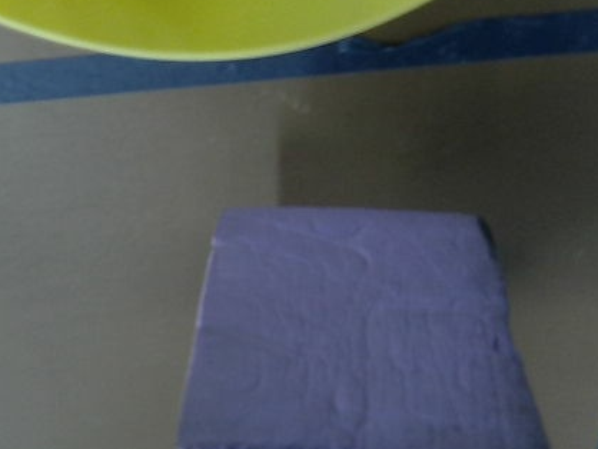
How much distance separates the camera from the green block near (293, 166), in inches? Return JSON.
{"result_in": null}
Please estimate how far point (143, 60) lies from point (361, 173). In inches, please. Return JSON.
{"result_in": 2.3}
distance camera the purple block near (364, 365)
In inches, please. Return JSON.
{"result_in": 4.2}
